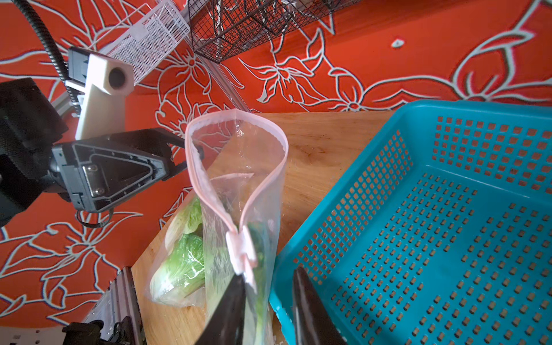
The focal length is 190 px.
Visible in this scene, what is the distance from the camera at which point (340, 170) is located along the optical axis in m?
0.432

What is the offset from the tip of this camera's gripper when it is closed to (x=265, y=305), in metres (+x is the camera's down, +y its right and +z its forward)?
(0.011, -0.003, -0.003)

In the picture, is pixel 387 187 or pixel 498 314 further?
pixel 387 187

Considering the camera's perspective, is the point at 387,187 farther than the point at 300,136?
No

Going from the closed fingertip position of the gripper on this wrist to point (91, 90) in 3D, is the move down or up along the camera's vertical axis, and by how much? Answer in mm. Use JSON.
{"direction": "up", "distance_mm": 121}

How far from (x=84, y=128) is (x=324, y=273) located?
0.351 m

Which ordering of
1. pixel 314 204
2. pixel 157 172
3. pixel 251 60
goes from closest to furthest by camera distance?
pixel 157 172 → pixel 314 204 → pixel 251 60

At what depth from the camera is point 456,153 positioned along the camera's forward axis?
29.0cm

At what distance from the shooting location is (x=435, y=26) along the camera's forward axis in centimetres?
31.6

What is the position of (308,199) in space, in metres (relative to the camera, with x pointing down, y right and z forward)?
(0.066, 0.086, 0.434)

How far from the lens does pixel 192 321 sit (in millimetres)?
410

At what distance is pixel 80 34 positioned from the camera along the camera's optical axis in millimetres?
524

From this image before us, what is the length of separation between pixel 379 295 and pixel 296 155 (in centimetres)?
34.2

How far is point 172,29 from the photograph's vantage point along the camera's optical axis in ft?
1.810

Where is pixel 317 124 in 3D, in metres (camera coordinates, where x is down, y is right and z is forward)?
(-0.119, 0.140, 0.568)

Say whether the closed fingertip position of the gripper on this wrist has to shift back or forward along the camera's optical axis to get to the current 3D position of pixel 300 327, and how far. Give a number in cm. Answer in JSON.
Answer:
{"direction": "back", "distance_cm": 2.2}

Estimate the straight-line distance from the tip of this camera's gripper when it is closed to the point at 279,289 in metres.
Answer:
0.183

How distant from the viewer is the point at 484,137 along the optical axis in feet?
0.832

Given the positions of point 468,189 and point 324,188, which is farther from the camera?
point 324,188

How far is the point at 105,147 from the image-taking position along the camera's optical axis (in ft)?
0.609

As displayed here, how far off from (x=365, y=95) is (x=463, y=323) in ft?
1.406

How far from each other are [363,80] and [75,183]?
536mm

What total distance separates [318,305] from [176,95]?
79.2 cm

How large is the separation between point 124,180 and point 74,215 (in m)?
0.587

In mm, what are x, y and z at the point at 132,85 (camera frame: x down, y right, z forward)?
(-86, -152, 214)

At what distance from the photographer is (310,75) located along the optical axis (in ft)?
1.771

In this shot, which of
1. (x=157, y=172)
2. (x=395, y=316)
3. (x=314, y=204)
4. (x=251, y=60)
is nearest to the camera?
(x=157, y=172)
